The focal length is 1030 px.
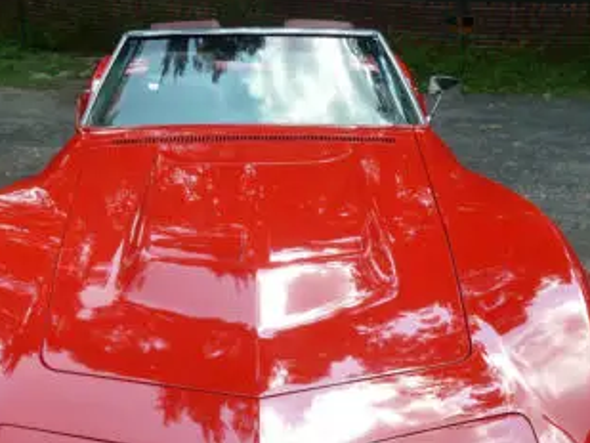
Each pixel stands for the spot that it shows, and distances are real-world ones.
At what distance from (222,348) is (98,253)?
2.04 feet

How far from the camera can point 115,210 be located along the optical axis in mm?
3096

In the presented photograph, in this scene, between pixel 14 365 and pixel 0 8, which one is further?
pixel 0 8

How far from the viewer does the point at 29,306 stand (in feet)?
8.38

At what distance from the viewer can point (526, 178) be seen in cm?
742

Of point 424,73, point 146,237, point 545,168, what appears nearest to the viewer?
point 146,237

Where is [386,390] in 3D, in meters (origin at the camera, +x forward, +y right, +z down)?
(2.24, 0.20, 0.37)

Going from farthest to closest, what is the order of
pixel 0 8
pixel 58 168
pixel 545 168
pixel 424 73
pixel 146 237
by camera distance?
pixel 0 8 > pixel 424 73 > pixel 545 168 > pixel 58 168 > pixel 146 237

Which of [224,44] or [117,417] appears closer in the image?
[117,417]

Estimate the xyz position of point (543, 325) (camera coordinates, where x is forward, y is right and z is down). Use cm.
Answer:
(252, 61, 25)

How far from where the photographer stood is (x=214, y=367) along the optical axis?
228 centimetres

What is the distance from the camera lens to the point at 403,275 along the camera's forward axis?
268 centimetres

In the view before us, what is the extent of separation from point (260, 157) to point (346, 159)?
11.6 inches

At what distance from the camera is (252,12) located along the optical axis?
1402 centimetres

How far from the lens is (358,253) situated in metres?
2.80

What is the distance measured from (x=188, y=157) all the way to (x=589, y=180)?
454 centimetres

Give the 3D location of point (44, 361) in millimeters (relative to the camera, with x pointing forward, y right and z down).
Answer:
(2331, -568, 319)

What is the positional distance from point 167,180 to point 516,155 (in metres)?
5.33

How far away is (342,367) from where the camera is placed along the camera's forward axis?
2289mm

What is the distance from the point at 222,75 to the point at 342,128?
0.61 meters

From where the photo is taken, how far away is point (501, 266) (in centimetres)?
279

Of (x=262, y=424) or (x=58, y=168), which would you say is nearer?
(x=262, y=424)

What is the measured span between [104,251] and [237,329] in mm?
578
